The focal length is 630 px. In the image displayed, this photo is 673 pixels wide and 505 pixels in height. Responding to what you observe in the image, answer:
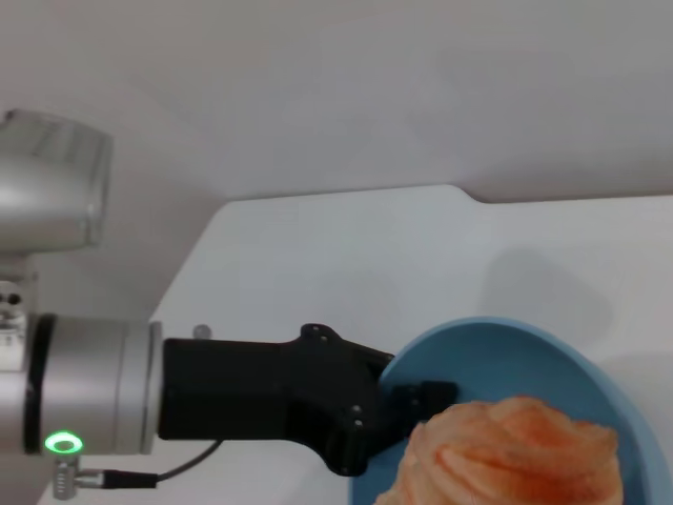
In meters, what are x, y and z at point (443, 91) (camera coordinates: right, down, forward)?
(0.069, -0.113, 0.443)

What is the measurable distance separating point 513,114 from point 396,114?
92 millimetres

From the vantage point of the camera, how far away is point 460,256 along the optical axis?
1.596 feet

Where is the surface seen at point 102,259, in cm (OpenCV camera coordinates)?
(-43.0, 1.0, 114.4)

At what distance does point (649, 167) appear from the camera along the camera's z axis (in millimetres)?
418

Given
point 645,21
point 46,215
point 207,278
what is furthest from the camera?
point 207,278

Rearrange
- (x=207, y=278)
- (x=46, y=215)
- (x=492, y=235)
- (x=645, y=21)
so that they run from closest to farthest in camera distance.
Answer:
(x=46, y=215), (x=645, y=21), (x=492, y=235), (x=207, y=278)

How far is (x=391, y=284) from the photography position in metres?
0.52

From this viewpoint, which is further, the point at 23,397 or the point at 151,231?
the point at 151,231

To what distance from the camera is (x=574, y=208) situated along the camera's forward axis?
441 millimetres

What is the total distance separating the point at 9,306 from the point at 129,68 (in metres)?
0.40

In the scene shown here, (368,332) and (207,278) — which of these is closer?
(368,332)

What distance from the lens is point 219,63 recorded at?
20.60 inches

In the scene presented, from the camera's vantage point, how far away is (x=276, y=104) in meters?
0.55

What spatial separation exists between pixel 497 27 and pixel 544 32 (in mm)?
27

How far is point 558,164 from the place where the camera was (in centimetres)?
45.5

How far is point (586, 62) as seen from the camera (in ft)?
1.21

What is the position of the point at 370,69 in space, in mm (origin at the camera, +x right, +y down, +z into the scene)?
(19, -131, 454)

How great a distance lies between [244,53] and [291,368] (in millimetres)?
308

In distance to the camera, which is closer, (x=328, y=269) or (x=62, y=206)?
(x=62, y=206)

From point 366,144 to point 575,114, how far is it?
7.26 inches

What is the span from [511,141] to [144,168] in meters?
0.48

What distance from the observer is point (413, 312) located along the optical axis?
19.06 inches
